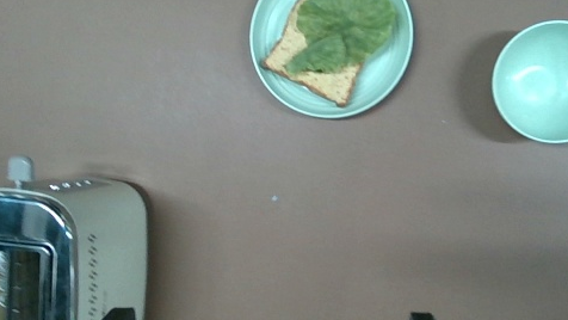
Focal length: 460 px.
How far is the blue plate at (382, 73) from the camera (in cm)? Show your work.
Actual size ≈ 20.0 cm
Edge pixels: (249, 35), (413, 35)
Size in the image = 413 - 249 = 164 px
Distance = focal length * actual size / size in the image = 460 * 20.0 / 164 = 56.1 cm
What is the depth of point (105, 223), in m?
0.510
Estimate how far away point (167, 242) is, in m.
0.624
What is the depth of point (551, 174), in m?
0.560
